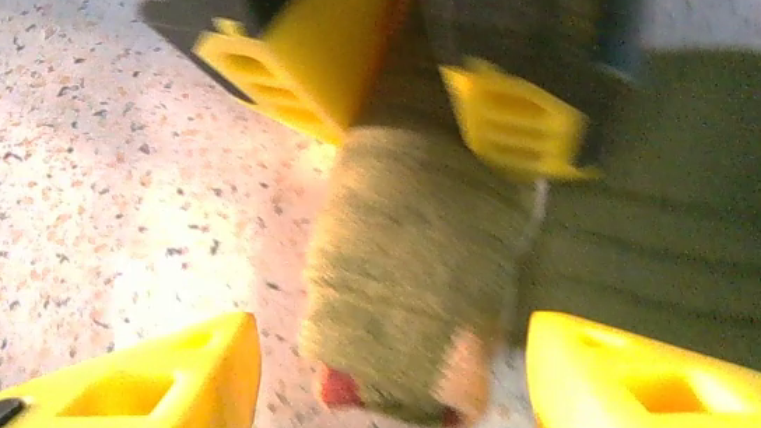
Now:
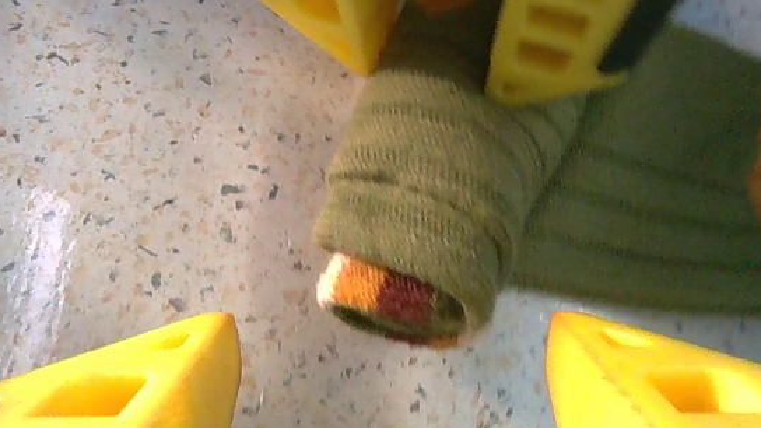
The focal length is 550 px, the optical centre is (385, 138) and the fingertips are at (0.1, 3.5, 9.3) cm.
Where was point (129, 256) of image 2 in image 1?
[86, 332]
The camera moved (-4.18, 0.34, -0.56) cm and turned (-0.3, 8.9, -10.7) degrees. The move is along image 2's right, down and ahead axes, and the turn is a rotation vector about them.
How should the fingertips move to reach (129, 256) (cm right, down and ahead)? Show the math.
Same point in image 1: (86, 332)
Lens distortion: small
Corrected for the turn = (86, 332) rotated by (0.3, -8.9, 10.7) degrees = (-71, 276)
Parallax in x = -71 - 129 = -200 px
Pixels from centre = -71 - 385 = -456 px
Depth = (focal length * move right - pixels from centre * move ahead) / parallax = (550 * (-4.18) - (-456) * (-0.56)) / (-200) = (-2299 - 255.36) / (-200) = -2554.36 / (-200) = 12.8 cm
Right of the camera = (x - centre x) * depth / focal length = (129 - 385) * 12.8 / 550 = -6.0 cm
Down from the camera = (y - centre y) * depth / focal length = (256 - 138) * 12.8 / 550 = 2.7 cm
Offset = (right, down, depth) - fingertips = (-6.0, 2.7, 12.8) - (0.1, 3.5, 9.3) = (-6.1, -0.8, 3.5) cm
Between the fingers? no
